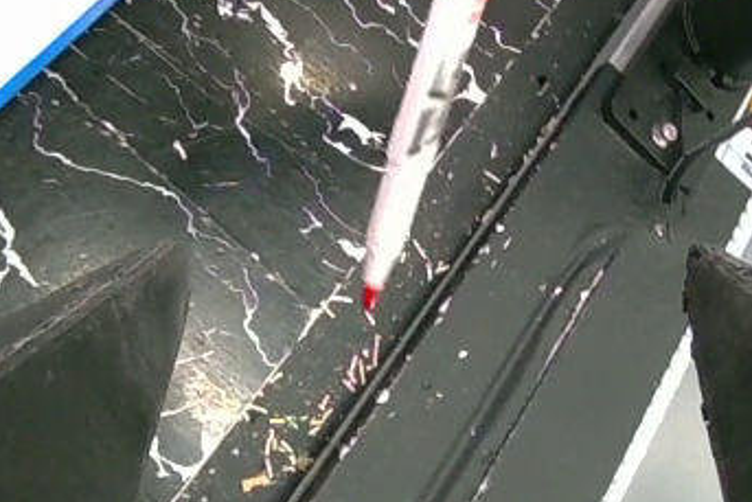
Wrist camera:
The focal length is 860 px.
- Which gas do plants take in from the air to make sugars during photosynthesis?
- Plants take in carbon dioxide.
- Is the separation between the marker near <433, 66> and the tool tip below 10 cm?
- yes
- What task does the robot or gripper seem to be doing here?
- It seems to be picking up or placing a pen-like object.
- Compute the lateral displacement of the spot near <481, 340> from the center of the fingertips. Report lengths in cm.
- right by 2.1 cm
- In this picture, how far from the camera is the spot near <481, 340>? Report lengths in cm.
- about 39.8 cm
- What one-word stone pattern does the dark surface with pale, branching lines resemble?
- Marble
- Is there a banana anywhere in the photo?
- No, there isn't.
